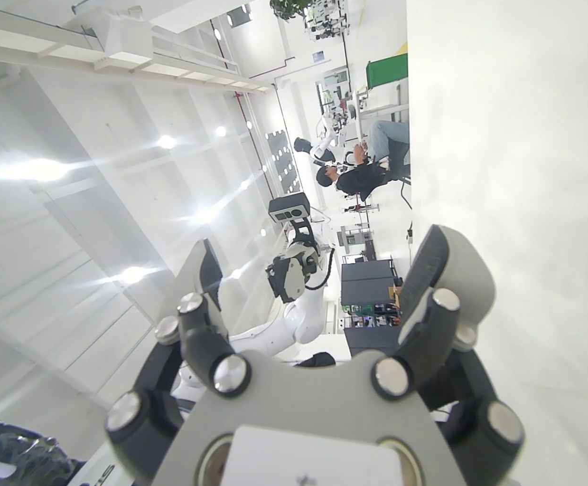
Input: From where the camera sits, does the surface at (82, 354) lie nearer than the green bin near (387, 68)? Write 1 for yes and 0 for no.
Output: 0
Input: depth check: the surface at (228, 222) vs the surface at (442, 98), which is farther
Output: Seen from the camera, of the surface at (228, 222) and the surface at (442, 98) the further one is the surface at (228, 222).
Input: What's the camera's distance to the surface at (175, 161) (m)? No need to be exact.
Output: Measured from the camera, the surface at (175, 161) is 5.2 meters away.
Input: So how far away from us is the surface at (102, 286) in this picture (m)? No need to be exact.
Output: In this image, the depth of the surface at (102, 286) is roughly 4.5 meters.
Input: What is the distance between the surface at (175, 161) and the surface at (82, 354), measured point to point (m)? No need to be exact.
Output: In the real scene, the surface at (175, 161) and the surface at (82, 354) are separated by 4.1 meters, point to point.
Input: depth of the surface at (62, 245)
(Unit: m) No need to be exact.
Output: Measured from the camera, the surface at (62, 245) is 4.0 meters away.
